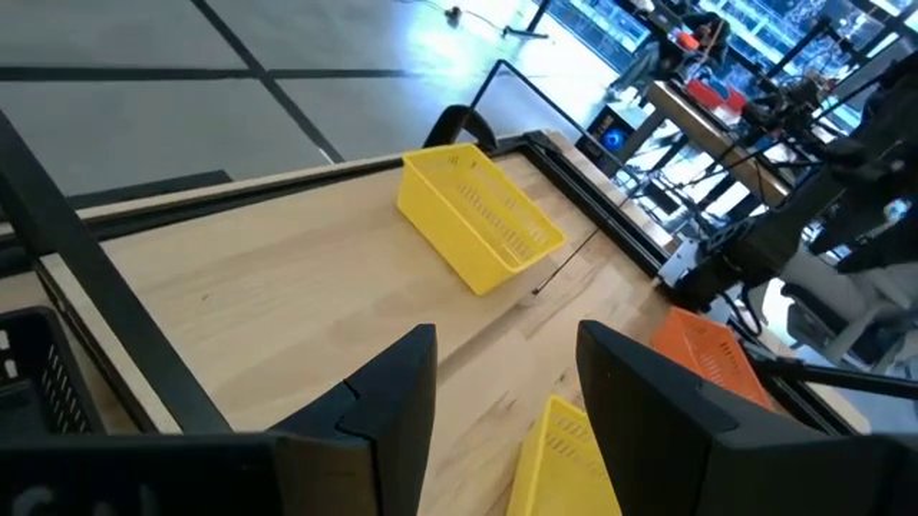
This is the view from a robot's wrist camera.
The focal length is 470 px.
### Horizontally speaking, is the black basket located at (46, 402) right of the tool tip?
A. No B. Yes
A. No

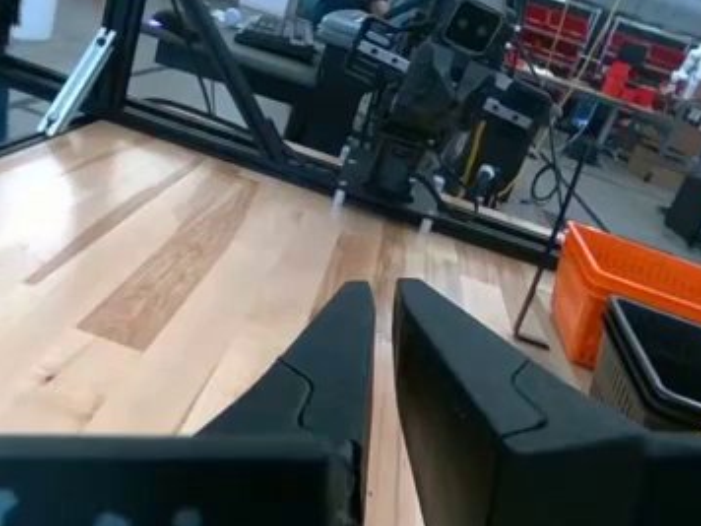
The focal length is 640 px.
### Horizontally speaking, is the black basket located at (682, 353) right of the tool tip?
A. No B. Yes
B. Yes

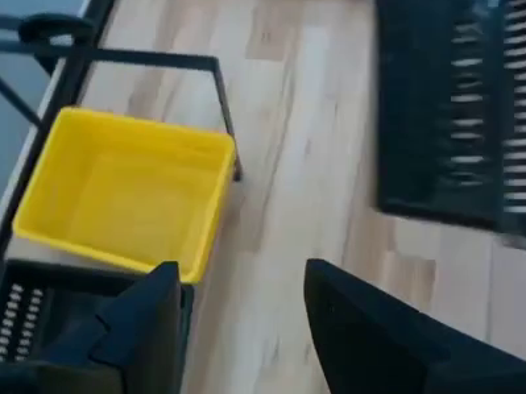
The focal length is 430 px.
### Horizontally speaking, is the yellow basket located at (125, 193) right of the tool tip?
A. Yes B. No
B. No

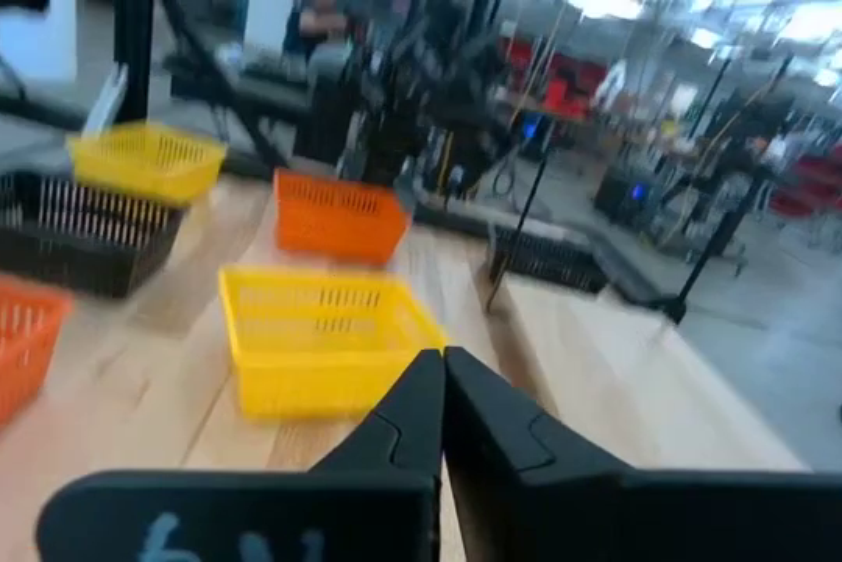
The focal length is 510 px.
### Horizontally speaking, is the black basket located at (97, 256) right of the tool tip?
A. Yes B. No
B. No

